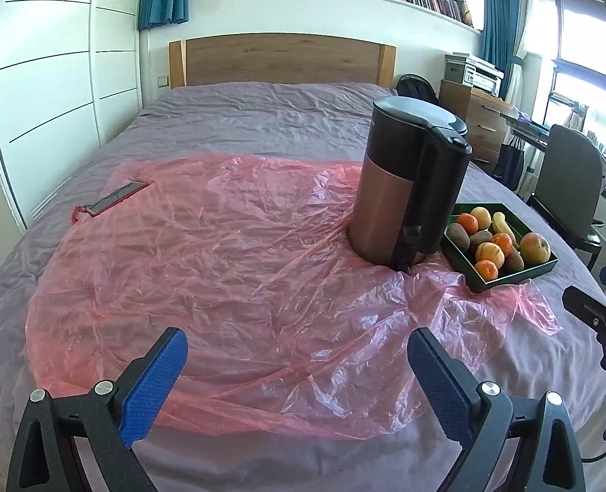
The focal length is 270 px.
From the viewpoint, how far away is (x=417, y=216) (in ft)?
1.082

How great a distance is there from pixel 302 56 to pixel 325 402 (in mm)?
1889

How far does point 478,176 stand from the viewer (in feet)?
2.553

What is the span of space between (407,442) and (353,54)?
1991mm

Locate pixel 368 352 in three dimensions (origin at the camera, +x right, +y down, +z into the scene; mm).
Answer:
(70, 112, 265)

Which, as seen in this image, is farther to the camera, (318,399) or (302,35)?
(302,35)

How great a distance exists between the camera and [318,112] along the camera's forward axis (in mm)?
1181

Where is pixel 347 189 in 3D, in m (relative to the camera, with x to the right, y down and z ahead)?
(0.090, -0.115, 0.539)

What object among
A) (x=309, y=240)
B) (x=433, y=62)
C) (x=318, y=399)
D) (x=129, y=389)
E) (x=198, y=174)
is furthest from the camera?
(x=433, y=62)

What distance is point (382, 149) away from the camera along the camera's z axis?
31.2 cm

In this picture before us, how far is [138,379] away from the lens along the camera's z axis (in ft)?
0.218

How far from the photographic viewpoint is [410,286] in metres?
0.341

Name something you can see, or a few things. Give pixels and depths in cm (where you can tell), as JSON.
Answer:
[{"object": "apple", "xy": [535, 247]}, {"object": "pink plastic sheet", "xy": [214, 263], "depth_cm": 36.2}, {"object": "green tray", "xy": [506, 277], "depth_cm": 33.7}]

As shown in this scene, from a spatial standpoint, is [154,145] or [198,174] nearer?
[198,174]

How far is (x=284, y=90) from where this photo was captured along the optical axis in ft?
4.377

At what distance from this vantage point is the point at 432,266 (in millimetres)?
387

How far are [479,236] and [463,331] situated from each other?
21.8 cm

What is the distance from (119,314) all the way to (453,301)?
0.434 metres
